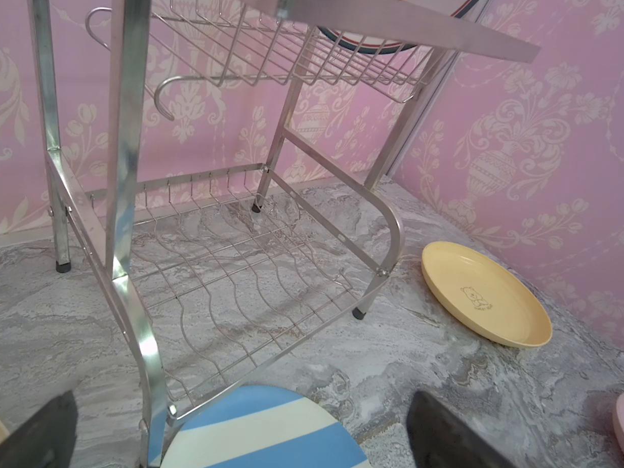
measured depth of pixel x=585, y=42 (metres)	0.68
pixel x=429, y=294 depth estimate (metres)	0.60
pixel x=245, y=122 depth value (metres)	0.54
